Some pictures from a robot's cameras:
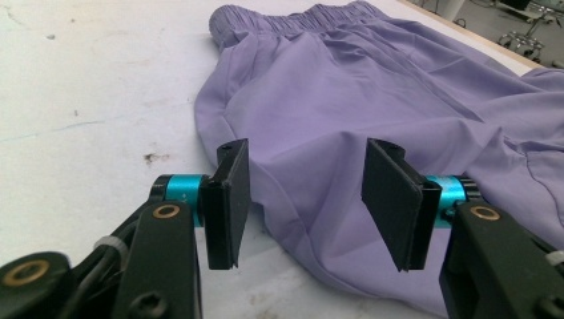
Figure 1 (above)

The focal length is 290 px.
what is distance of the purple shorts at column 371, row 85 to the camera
25.0 cm
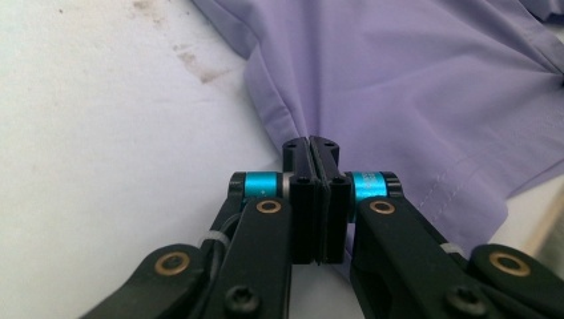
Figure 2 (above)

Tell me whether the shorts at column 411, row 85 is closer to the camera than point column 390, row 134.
no
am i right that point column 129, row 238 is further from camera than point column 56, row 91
no
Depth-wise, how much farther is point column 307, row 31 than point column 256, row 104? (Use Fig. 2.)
2.7 cm
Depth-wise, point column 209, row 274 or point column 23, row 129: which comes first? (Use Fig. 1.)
point column 209, row 274
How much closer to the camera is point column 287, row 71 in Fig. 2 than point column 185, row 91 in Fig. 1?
7.8 cm
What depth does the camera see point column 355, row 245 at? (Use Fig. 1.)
12.7 cm
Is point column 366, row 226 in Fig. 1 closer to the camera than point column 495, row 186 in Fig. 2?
no
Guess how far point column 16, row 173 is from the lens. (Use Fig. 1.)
13.4 cm
